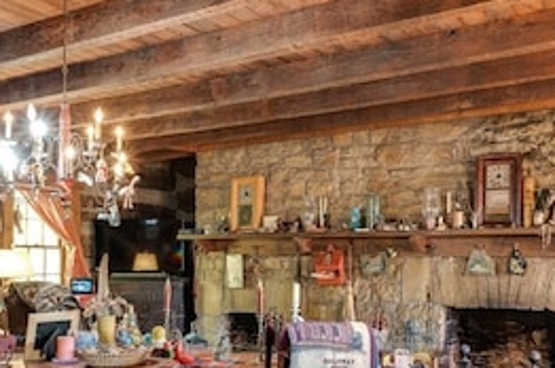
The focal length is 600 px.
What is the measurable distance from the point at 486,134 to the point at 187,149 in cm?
324

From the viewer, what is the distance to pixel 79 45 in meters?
3.51

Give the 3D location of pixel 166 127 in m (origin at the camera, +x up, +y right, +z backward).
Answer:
(0.49, -1.02, -5.71)

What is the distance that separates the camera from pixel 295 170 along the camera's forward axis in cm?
641

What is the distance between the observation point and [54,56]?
389cm

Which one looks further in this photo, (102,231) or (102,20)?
(102,231)

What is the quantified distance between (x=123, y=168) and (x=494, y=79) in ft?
8.11

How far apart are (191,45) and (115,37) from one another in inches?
24.3

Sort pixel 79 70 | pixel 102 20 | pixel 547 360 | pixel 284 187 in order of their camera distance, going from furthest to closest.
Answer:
1. pixel 284 187
2. pixel 547 360
3. pixel 79 70
4. pixel 102 20

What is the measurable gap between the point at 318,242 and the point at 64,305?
3.39 m

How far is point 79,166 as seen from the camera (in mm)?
3195

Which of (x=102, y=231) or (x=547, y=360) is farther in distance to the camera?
(x=102, y=231)

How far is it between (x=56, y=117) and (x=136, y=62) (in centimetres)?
181

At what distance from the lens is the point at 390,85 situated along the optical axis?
461 centimetres

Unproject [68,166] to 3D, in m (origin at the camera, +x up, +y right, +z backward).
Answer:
(0.07, -1.02, -3.04)

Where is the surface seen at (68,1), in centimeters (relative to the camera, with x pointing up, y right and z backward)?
(96, -111, -340)

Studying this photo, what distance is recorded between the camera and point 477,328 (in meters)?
5.71

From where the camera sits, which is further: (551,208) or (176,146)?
(176,146)

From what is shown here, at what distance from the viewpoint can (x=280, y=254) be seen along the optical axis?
253 inches

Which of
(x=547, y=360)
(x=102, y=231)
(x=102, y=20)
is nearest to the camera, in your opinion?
(x=102, y=20)

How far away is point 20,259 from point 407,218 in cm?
369

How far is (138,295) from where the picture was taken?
7.35 m

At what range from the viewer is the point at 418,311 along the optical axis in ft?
18.3
